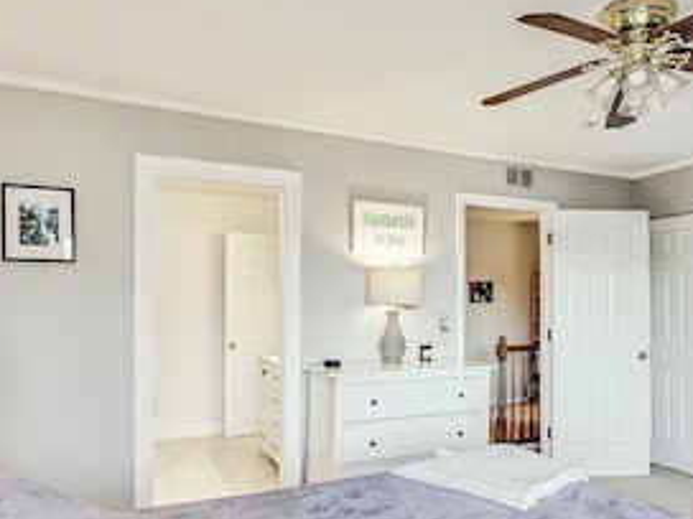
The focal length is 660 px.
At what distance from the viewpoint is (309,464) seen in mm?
4005

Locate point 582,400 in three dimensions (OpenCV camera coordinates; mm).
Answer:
(1787, 1066, 4677)

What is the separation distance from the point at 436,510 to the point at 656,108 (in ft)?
8.75

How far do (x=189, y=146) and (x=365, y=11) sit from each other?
5.34ft

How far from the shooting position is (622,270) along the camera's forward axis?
4796 millimetres

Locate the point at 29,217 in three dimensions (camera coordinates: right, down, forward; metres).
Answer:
(-1.53, -0.17, 3.65)

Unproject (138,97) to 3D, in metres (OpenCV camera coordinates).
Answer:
(-1.05, -0.82, 3.88)

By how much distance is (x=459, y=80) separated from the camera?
10.9 feet

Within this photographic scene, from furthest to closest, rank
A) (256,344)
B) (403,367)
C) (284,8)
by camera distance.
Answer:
(256,344), (403,367), (284,8)

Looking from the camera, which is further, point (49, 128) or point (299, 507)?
point (49, 128)

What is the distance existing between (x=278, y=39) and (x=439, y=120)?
1.31m

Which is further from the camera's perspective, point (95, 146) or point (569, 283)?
point (569, 283)

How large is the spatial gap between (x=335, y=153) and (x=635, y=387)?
2.78m

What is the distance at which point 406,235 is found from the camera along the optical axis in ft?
14.5

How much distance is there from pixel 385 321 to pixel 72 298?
70.8 inches

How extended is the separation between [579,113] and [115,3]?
2.37 meters

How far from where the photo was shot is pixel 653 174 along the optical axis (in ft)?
16.7

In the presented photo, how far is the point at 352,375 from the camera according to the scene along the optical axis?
149 inches

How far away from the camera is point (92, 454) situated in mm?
3605

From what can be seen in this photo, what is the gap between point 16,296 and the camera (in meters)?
3.60

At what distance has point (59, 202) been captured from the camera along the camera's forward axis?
370 cm

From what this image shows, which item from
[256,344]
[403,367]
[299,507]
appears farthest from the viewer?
[256,344]

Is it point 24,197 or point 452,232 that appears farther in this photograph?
point 452,232
